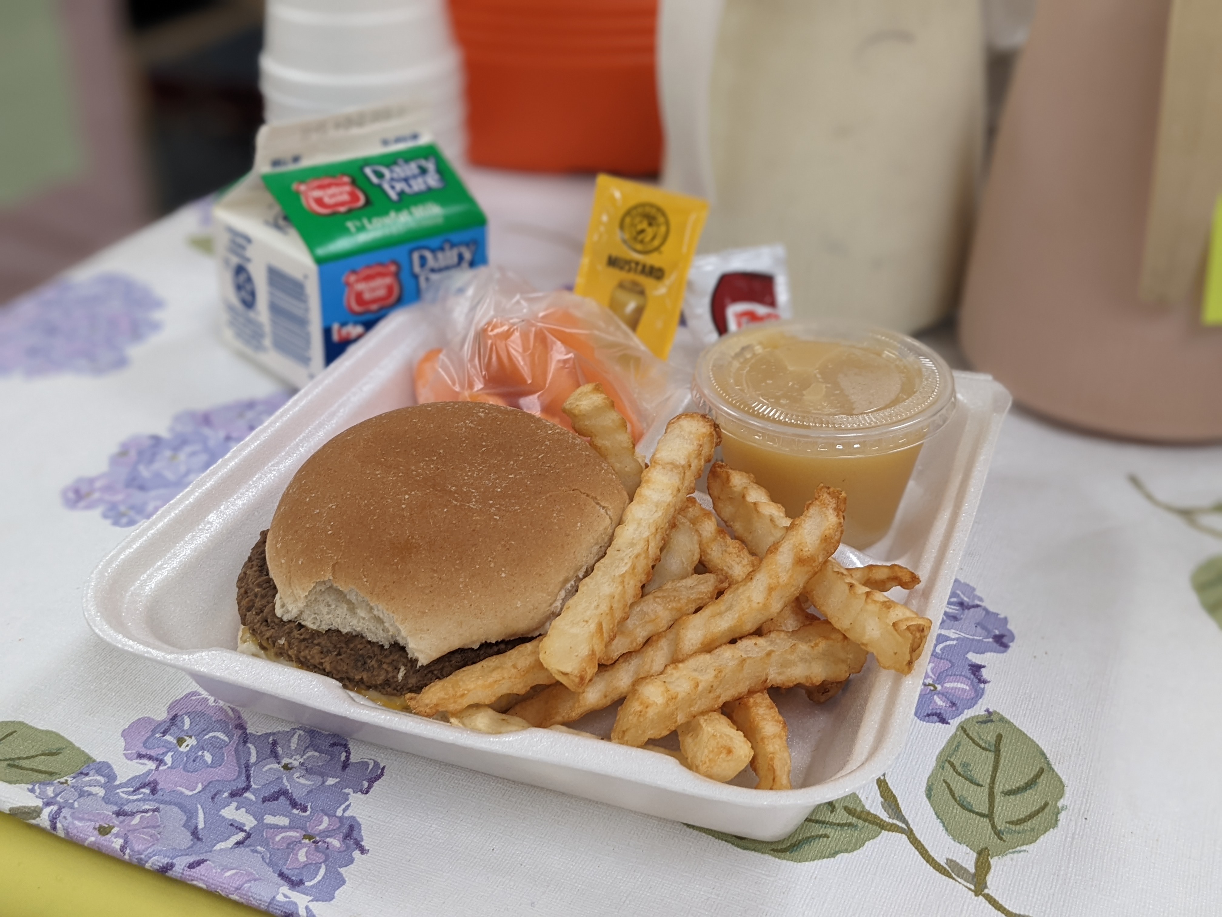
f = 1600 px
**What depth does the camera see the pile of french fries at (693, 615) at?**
15.6 inches

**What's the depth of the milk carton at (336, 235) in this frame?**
20.8 inches

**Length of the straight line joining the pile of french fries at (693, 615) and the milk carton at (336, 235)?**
8.1 inches

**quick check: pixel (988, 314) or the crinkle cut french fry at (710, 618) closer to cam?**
the crinkle cut french fry at (710, 618)

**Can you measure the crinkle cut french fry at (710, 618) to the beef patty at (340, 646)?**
3.6 inches

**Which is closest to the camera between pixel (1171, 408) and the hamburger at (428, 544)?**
the hamburger at (428, 544)

